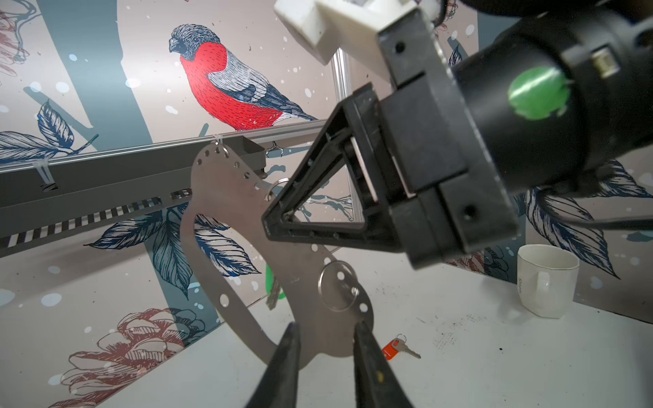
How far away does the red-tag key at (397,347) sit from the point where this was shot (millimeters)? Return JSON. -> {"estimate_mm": 435}
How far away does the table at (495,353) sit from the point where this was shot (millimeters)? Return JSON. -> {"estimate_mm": 395}
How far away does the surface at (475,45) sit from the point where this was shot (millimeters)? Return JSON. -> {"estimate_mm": 498}
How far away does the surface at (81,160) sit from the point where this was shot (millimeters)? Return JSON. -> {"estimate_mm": 394}
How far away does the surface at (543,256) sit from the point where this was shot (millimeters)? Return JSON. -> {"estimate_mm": 453}
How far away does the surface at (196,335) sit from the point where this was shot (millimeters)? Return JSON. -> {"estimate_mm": 578}
